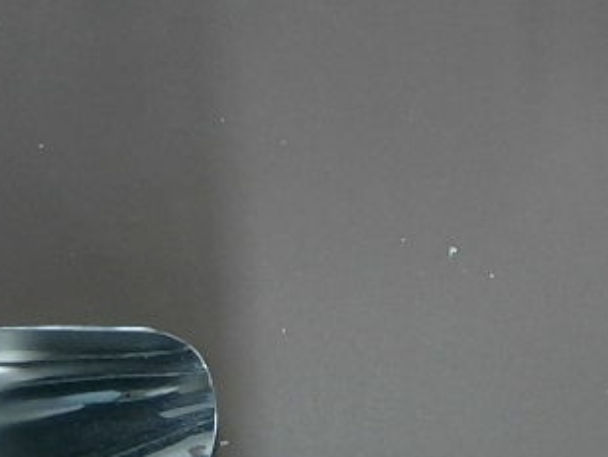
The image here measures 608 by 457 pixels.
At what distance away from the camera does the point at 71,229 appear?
0.353 m

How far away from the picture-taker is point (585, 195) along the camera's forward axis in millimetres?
337

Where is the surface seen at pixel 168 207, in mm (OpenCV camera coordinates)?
(-51, -8, 349)

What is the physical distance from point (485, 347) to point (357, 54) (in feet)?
0.398

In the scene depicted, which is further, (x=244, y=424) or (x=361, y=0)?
(x=244, y=424)

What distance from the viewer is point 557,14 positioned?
0.330m

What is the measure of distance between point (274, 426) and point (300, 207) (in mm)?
85

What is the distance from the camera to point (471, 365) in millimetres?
348

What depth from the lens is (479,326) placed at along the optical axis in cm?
34.6

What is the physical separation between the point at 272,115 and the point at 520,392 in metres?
0.142

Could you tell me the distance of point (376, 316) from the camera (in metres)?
0.348

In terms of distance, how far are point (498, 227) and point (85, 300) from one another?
0.524 feet

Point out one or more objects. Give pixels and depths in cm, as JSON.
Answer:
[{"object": "steel scoop", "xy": [0, 456], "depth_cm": 34.7}]

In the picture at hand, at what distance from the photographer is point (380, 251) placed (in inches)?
13.59

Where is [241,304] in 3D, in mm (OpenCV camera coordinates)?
(-24, 29, 351)

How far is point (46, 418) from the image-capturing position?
348 mm
